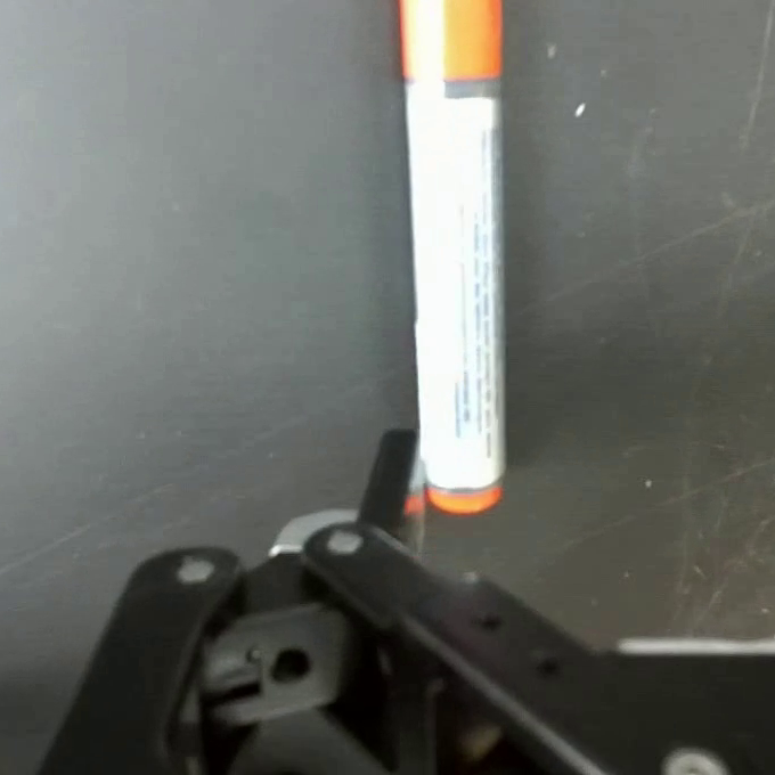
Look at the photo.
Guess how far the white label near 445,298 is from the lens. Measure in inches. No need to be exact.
About 7 in
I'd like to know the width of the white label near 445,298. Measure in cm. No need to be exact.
About 2 cm
